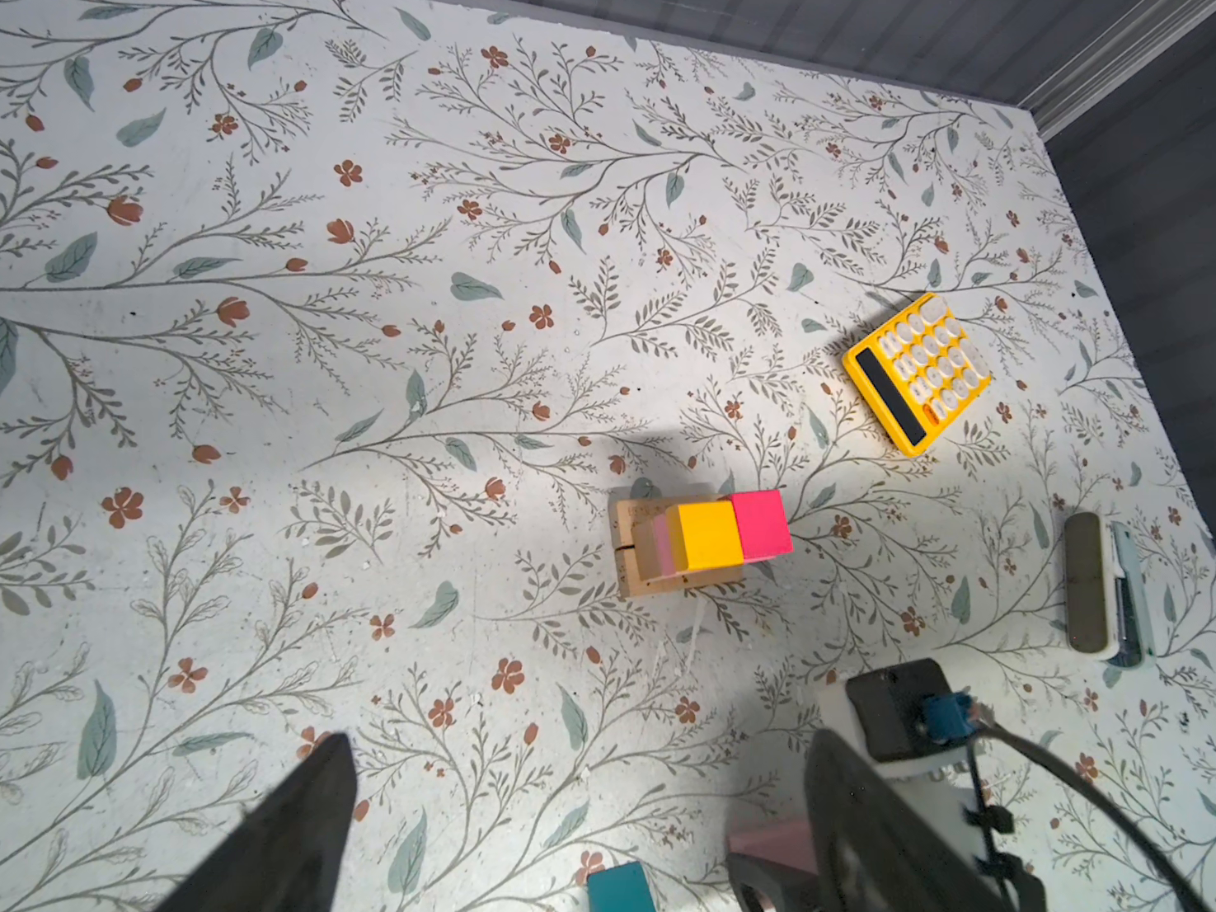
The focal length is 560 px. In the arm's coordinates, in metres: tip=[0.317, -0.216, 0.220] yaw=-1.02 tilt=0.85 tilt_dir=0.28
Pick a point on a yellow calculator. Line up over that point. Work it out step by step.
Yellow calculator: at (917, 369)
Going straight down, the gripper lands at: (453, 700)
Gap right in the picture ≈ 0.333 m
Gap up in the picture ≈ 0.211 m
Picture right, in the arm's axes = (cos(yaw), sin(yaw)) = (cos(-1.02), sin(-1.02)) = (0.523, -0.852)
Picture up, in the arm's axes = (-sin(yaw), cos(yaw)) = (0.852, 0.523)
Move = gap right * picture right + gap up * picture up = 0.333 * (0.523, -0.852) + 0.211 * (0.852, 0.523) = (0.354, -0.173) m
Target = tip + move = (0.317, -0.216) + (0.354, -0.173) = (0.671, -0.389) m
Distance to move = sqrt(0.354^2 + (-0.173)^2) = 0.394 m
Lined up already (within 0.02 m)? 0.394 >= 0.02, so no
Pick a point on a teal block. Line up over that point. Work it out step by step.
Teal block: at (614, 894)
Going straight down, the gripper lands at: (453, 700)
Gap right in the picture ≈ 0.082 m
Gap up in the picture ≈ -0.084 m
Picture right, in the arm's axes = (cos(yaw), sin(yaw)) = (cos(-1.02), sin(-1.02)) = (0.523, -0.852)
Picture up, in the arm's axes = (-sin(yaw), cos(yaw)) = (0.852, 0.523)
Move = gap right * picture right + gap up * picture up = 0.082 * (0.523, -0.852) + (-0.084) * (0.852, 0.523) = (-0.029, -0.114) m
Target = tip + move = (0.317, -0.216) + (-0.029, -0.114) = (0.288, -0.330) m
Distance to move = sqrt((-0.029)^2 + (-0.114)^2) = 0.118 m
Lined up already (within 0.02 m)? 0.118 >= 0.02, so no
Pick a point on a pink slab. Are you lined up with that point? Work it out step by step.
Pink slab: at (757, 505)
Going straight down, the gripper lands at: (453, 700)
Gap right in the picture ≈ 0.136 m
Gap up in the picture ≈ 0.084 m
Picture right, in the arm's axes = (cos(yaw), sin(yaw)) = (cos(-1.02), sin(-1.02)) = (0.523, -0.852)
Picture up, in the arm's axes = (-sin(yaw), cos(yaw)) = (0.852, 0.523)
Move = gap right * picture right + gap up * picture up = 0.136 * (0.523, -0.852) + 0.084 * (0.852, 0.523) = (0.143, -0.072) m
Target = tip + move = (0.317, -0.216) + (0.143, -0.072) = (0.460, -0.288) m
Distance to move = sqrt(0.143^2 + (-0.072)^2) = 0.160 m
Lined up (within 0.02 m)? 0.160 >= 0.02, so no
